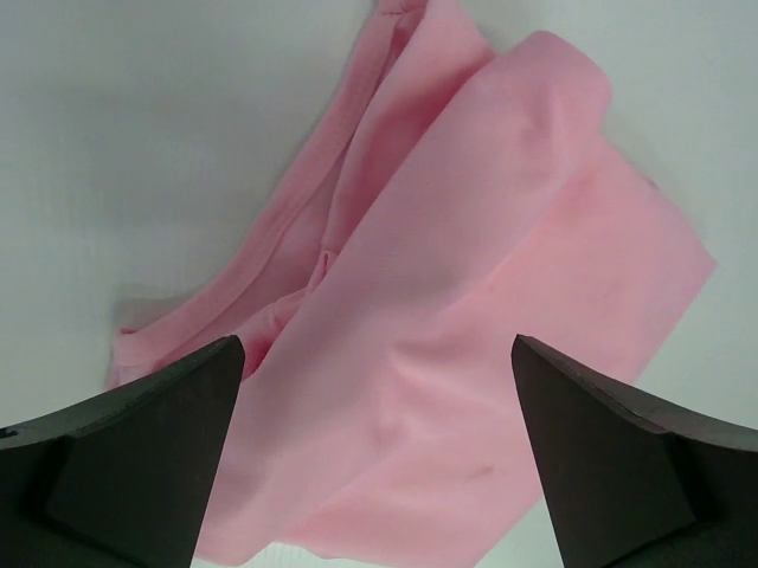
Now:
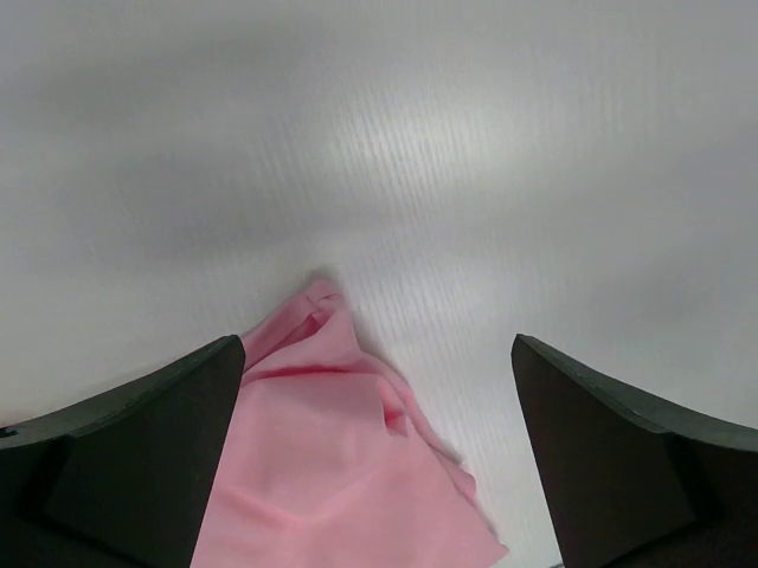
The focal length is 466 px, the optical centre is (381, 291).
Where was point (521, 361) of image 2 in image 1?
on the gripper
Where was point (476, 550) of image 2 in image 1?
out of view
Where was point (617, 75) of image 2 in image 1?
hidden
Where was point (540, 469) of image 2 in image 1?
on the gripper
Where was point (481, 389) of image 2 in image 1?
out of view
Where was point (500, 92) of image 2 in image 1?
hidden
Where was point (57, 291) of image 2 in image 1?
out of view
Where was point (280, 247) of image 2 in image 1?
out of view
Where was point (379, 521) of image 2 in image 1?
out of view
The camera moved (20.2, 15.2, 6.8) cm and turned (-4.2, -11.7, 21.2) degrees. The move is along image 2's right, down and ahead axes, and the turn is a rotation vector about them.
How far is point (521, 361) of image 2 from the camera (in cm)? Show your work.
Same point in image 1: it moves with the camera, so can't triangulate
Depth by eye ≈ 14.3 cm
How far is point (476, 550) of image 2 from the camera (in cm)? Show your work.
Same point in image 1: out of view, so can't triangulate
Depth by eye ≈ 29.7 cm
